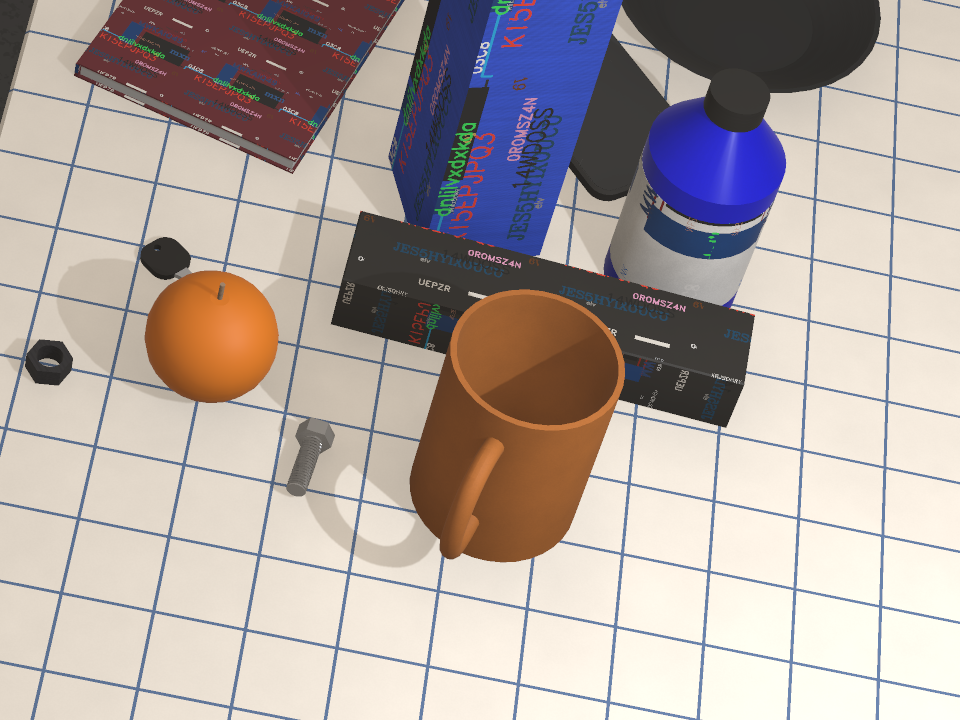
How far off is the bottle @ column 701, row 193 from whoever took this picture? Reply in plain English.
In this image, the depth of the bottle @ column 701, row 193 is roughly 1.57 meters.

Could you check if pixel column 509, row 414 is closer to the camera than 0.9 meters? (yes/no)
no

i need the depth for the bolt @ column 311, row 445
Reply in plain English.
The scene depth at the bolt @ column 311, row 445 is 1.54 meters.

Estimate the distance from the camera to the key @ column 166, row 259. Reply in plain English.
The key @ column 166, row 259 lies at roughly 1.60 meters from the camera.

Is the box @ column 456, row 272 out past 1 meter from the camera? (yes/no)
yes

